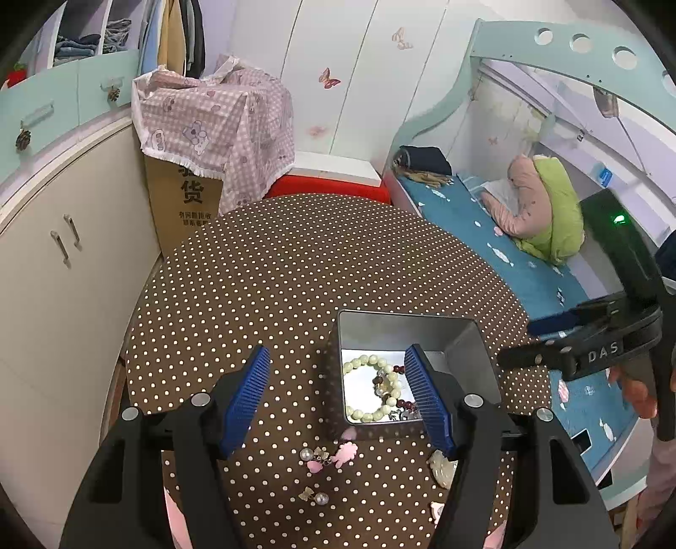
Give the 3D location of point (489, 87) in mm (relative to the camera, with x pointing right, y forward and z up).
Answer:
(1024, 1173, 1332)

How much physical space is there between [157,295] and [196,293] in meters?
0.051

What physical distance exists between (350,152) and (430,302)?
150.9cm

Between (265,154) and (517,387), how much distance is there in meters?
1.165

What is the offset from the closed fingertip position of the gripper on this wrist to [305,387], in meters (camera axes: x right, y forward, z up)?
(-0.031, 0.098, -0.062)

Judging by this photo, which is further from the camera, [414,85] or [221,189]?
[414,85]

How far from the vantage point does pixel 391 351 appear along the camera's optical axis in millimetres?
274

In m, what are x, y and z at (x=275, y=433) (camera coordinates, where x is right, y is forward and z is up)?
(-0.054, 0.191, -0.128)

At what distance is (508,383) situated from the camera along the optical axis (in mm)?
271

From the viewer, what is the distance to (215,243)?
1.085 feet

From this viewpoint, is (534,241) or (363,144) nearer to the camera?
(534,241)

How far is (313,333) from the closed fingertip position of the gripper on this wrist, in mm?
144

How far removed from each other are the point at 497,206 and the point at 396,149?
73.9 cm

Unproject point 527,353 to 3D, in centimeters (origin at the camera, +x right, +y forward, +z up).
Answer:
(13.0, 14.1, -4.9)

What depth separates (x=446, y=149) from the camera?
155.4cm

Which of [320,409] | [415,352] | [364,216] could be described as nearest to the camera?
[415,352]

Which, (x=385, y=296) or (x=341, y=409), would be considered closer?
(x=341, y=409)

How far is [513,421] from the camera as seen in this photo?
0.210 ft

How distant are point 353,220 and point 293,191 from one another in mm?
1002

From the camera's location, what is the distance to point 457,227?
1163 millimetres

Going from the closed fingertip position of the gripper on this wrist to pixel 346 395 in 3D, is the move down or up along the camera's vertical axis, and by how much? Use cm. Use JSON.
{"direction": "down", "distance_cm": 6.9}

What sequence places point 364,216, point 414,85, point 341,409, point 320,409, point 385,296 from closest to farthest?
1. point 341,409
2. point 320,409
3. point 385,296
4. point 364,216
5. point 414,85

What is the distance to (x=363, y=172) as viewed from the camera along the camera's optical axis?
1434mm

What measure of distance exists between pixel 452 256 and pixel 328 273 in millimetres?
242

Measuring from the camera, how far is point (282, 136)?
1141mm

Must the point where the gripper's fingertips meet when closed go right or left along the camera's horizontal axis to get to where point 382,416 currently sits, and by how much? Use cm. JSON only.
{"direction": "right", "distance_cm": 4.0}

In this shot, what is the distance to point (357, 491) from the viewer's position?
168 mm
